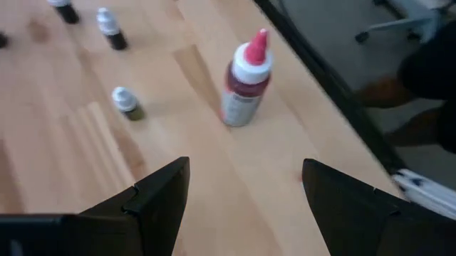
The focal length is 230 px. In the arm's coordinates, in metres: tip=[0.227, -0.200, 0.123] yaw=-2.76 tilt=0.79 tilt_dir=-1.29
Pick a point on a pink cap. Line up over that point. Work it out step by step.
Pink cap: at (255, 50)
Where the gripper would land: (227, 204)
Gap right in the picture ≈ 0.007 m
Gap up in the picture ≈ 0.081 m
Picture right, in the arm's axes = (cos(yaw), sin(yaw)) = (cos(-2.76), sin(-2.76)) = (-0.928, -0.372)
Picture up, in the arm's axes = (-sin(yaw), cos(yaw)) = (0.372, -0.928)
Move = gap right · picture right + gap up · picture up = 0.007 · (-0.928, -0.372) + 0.081 · (0.372, -0.928) = (0.024, -0.078) m
Target = tip + move = (0.227, -0.200) + (0.024, -0.078) = (0.251, -0.278) m
Length of the move = √(0.024² + (-0.078)²) = 0.082 m
Lined up to begin with (within 0.02 m)? 0.082 ≥ 0.02, so no
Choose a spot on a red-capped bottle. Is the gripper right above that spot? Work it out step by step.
Red-capped bottle: at (249, 67)
Where the gripper would land: (227, 204)
Gap right in the picture ≈ 0.005 m
Gap up in the picture ≈ 0.076 m
Picture right, in the arm's axes = (cos(yaw), sin(yaw)) = (cos(-2.76), sin(-2.76)) = (-0.928, -0.372)
Picture up, in the arm's axes = (-sin(yaw), cos(yaw)) = (0.372, -0.928)
Move = gap right · picture right + gap up · picture up = 0.005 · (-0.928, -0.372) + 0.076 · (0.372, -0.928) = (0.024, -0.072) m
Target = tip + move = (0.227, -0.200) + (0.024, -0.072) = (0.251, -0.272) m
Length of the move = √(0.024² + (-0.072)²) = 0.076 m
Lined up (within 0.02 m)? 0.076 ≥ 0.02, so no
